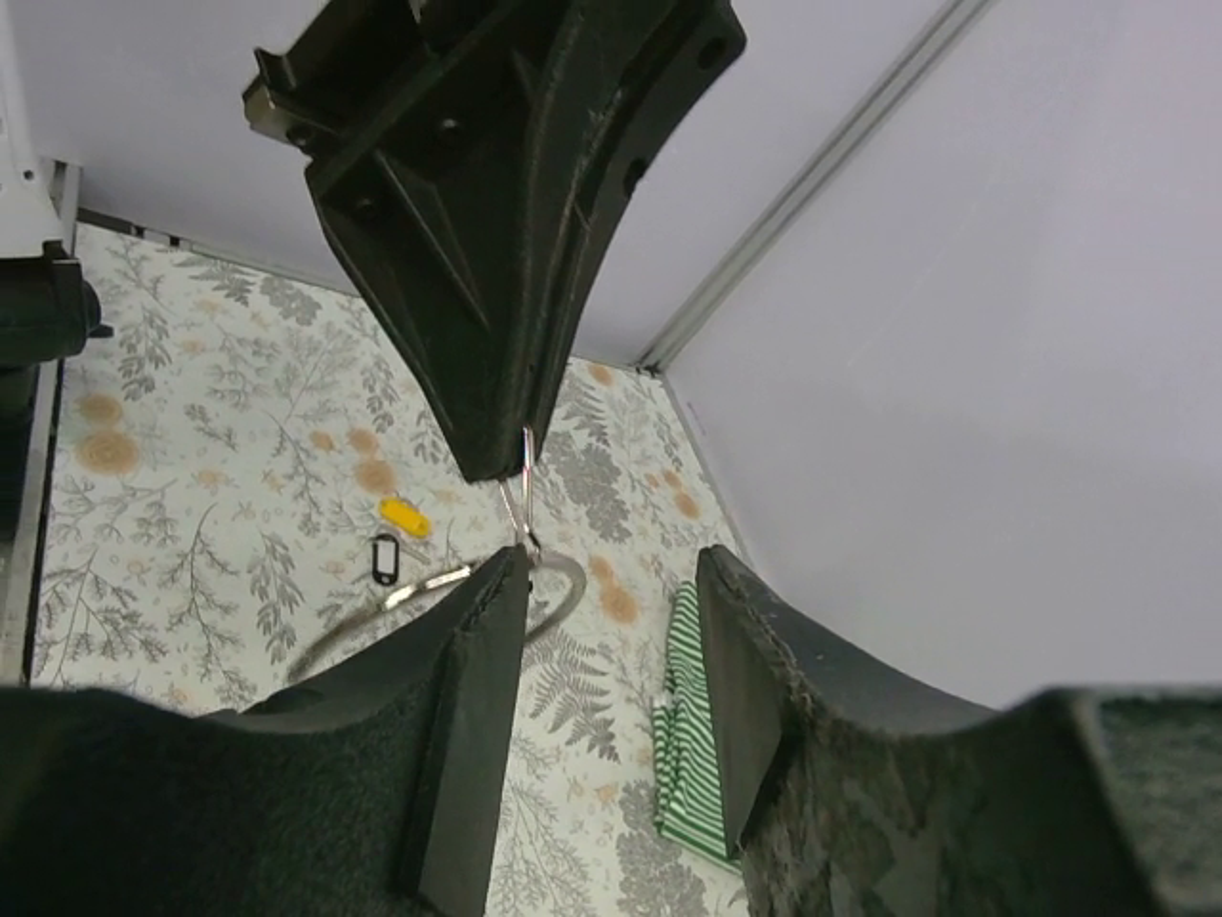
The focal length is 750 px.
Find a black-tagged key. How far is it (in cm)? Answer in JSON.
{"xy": [384, 558], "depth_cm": 61.1}
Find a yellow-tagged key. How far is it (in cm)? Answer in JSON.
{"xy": [403, 512], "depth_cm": 65.1}
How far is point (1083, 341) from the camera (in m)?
0.694
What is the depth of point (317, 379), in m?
0.694
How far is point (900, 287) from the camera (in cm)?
84.4
